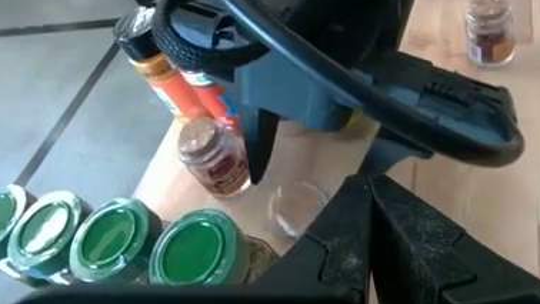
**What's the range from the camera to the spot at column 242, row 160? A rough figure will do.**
14 in.

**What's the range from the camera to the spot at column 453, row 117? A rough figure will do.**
7 in.

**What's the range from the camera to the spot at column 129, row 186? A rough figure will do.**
66 in.

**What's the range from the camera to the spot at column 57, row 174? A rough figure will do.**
73 in.

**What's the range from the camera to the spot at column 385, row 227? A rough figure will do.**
3 in.

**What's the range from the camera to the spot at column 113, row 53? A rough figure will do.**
88 in.

